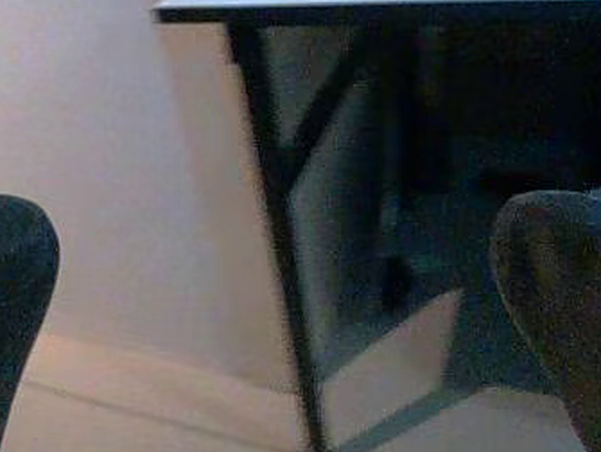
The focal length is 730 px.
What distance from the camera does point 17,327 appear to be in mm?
87

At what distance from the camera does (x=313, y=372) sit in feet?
2.848

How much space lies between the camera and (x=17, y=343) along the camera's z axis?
88 millimetres

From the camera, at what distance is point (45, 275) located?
9.7cm

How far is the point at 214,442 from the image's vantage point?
0.997 metres

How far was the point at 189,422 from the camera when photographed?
102.2 cm
